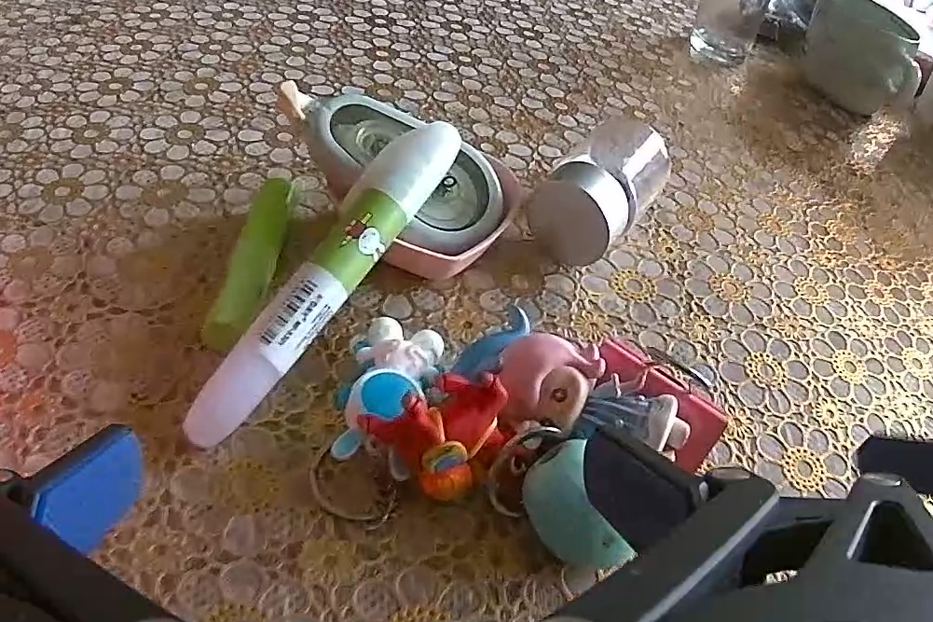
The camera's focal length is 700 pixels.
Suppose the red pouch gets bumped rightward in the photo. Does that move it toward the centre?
no

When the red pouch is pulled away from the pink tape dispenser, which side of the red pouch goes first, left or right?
right

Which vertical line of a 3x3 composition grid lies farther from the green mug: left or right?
left

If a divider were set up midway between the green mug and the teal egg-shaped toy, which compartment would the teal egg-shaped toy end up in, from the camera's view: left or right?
left

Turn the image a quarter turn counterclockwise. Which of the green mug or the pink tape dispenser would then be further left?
the green mug

